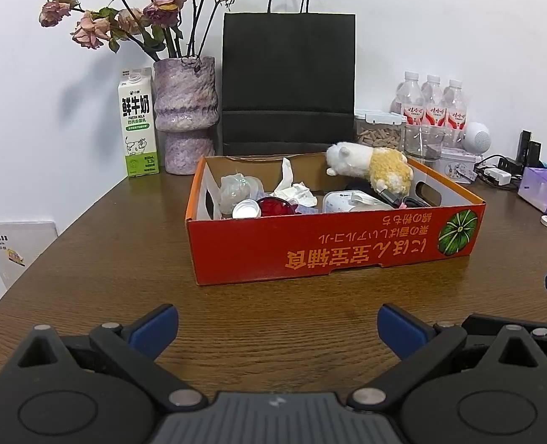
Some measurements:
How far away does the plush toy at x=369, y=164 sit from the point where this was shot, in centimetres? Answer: Roughly 43.3 centimetres from the viewpoint.
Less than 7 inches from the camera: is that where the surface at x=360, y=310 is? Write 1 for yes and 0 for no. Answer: 0
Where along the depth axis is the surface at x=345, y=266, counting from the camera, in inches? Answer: Around 12.2 inches.
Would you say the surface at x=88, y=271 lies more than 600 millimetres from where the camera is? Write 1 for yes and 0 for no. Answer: 0
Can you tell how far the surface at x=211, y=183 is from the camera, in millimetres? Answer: Its depth is about 451 millimetres.
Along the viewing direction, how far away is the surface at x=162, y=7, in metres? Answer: Looks like 0.402 metres.
